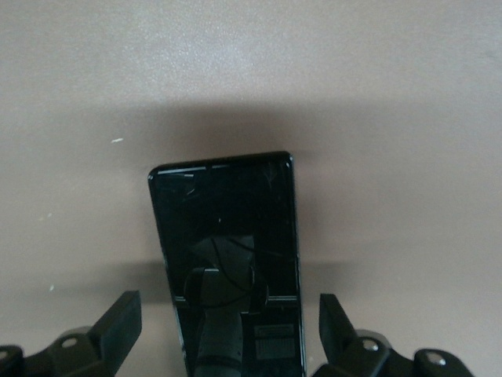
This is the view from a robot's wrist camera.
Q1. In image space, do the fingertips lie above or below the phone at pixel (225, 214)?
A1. below

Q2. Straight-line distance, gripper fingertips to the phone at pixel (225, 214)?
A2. ~0.050 metres

